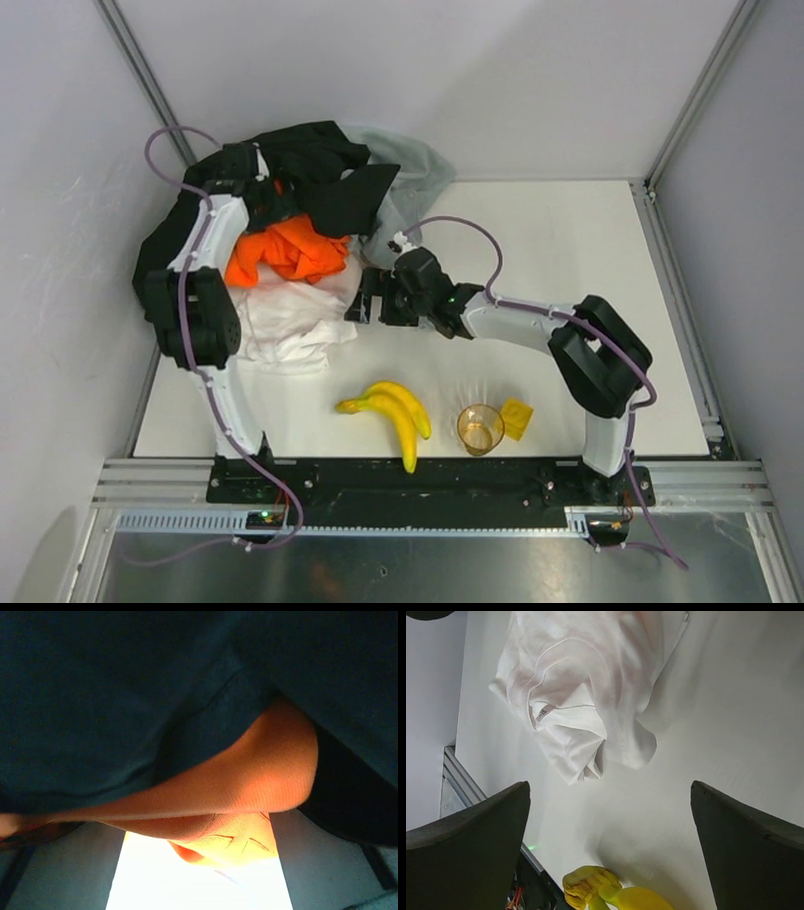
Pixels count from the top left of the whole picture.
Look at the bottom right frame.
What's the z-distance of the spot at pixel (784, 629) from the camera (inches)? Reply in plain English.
In camera coordinates, the spot at pixel (784, 629) has a depth of 6.6 in.
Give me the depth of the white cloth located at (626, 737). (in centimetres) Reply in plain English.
In this image, the depth of the white cloth located at (626, 737) is roughly 20.0 cm.
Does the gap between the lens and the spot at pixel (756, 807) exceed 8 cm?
Yes.
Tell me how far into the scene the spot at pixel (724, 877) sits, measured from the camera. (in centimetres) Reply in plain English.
From where the picture was taken, the spot at pixel (724, 877) is about 10.6 cm away.
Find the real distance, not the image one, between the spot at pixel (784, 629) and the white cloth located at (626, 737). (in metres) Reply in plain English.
The real-world distance between the spot at pixel (784, 629) and the white cloth located at (626, 737) is approximately 0.120 m.
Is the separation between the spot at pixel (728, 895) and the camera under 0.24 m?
Yes.
